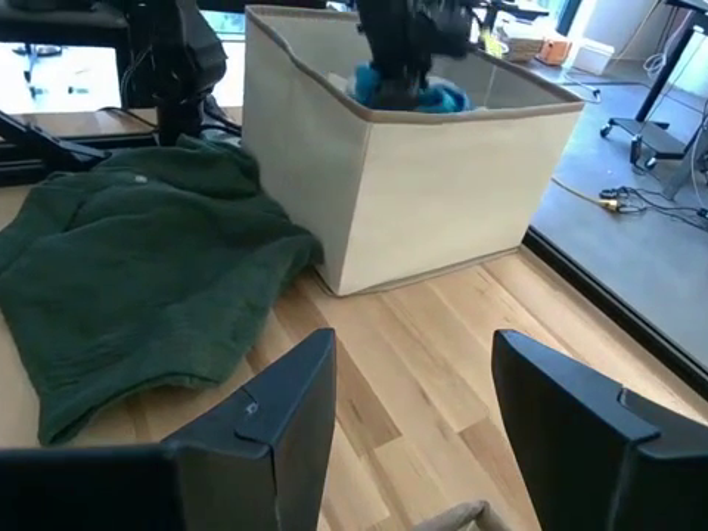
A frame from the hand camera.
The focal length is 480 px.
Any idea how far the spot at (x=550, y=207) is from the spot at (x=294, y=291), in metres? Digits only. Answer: 2.462
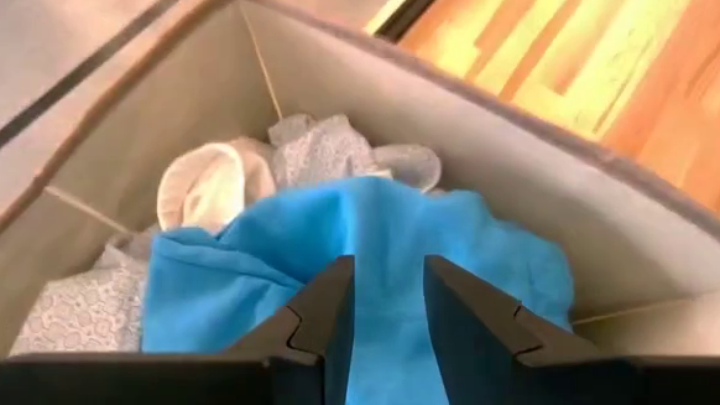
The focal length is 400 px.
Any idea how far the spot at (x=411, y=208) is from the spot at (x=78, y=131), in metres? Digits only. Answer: 0.157
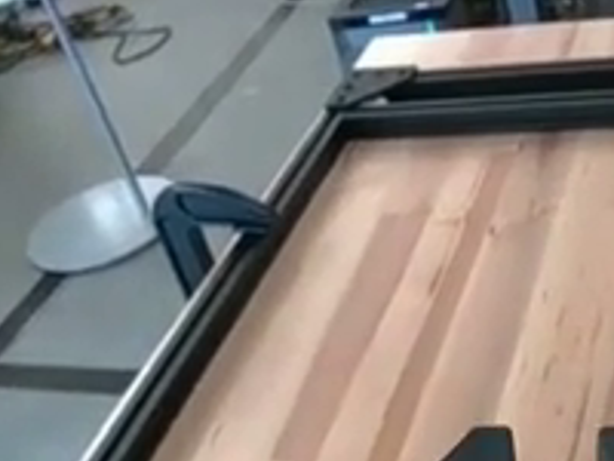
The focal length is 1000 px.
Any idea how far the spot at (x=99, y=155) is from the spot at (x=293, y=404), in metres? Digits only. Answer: 2.598
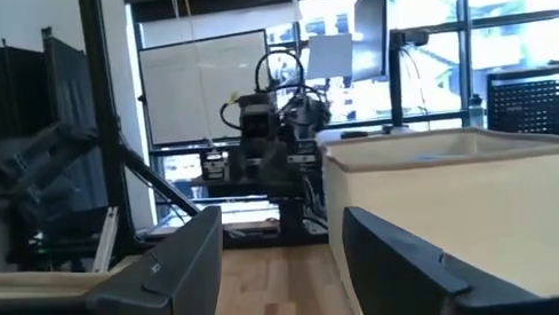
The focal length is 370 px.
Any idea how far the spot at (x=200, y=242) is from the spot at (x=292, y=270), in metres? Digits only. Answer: 0.605
